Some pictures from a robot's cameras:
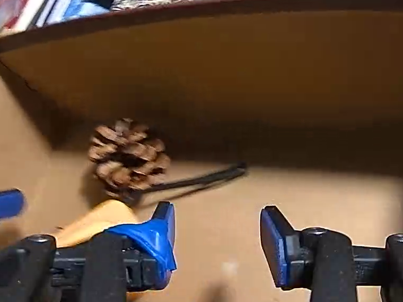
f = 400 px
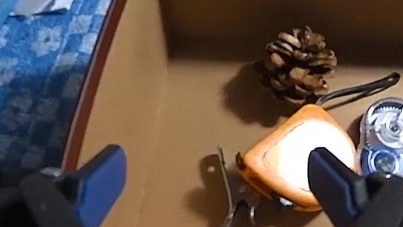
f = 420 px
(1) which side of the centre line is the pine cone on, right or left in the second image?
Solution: Right
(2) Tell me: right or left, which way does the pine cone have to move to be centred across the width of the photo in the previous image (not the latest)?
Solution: Right
